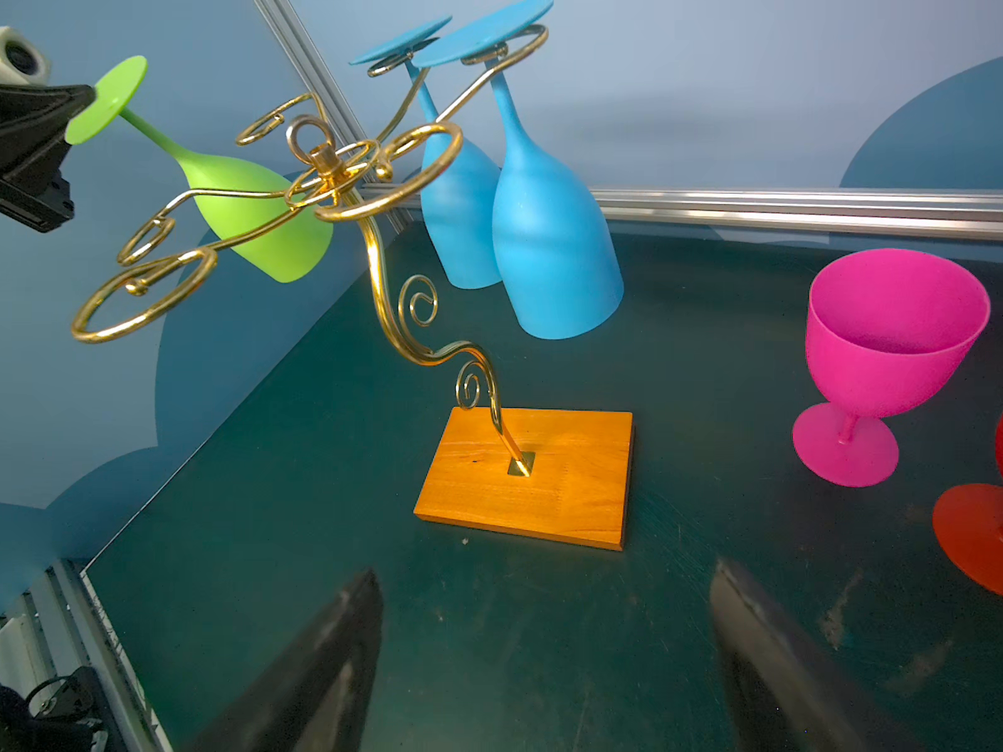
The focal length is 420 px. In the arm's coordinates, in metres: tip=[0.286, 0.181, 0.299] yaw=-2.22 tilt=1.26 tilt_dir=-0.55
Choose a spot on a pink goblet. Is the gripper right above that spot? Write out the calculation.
Pink goblet: at (899, 306)
Going straight down, the gripper lands at: (657, 721)
Offset right in the image ≈ 0.213 m
Offset up in the image ≈ 0.187 m
Image right, in the arm's axes = (cos(yaw), sin(yaw)) = (cos(-2.22), sin(-2.22)) = (-0.605, -0.797)
Image up, in the arm's axes = (-sin(yaw), cos(yaw)) = (0.797, -0.605)
Move = offset right × image right + offset up × image up = 0.213 × (-0.605, -0.797) + 0.187 × (0.797, -0.605) = (0.020, -0.283) m
Goal = tip + move = (0.286, 0.181) + (0.020, -0.283) = (0.306, -0.102) m
Distance to move = √(0.020² + (-0.283)²) = 0.284 m
Lined up (within 0.02 m)? 0.284 ≥ 0.02, so no
